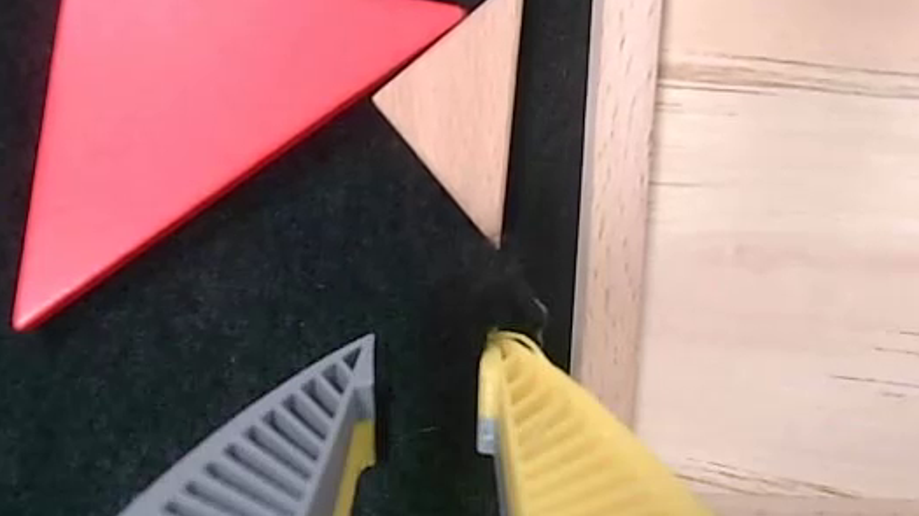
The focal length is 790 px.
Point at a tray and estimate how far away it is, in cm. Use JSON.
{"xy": [620, 146], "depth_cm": 14.1}
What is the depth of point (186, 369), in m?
0.144
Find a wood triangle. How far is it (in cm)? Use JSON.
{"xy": [463, 112], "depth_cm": 13.6}
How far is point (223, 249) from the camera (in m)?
0.143
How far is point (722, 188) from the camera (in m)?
0.144
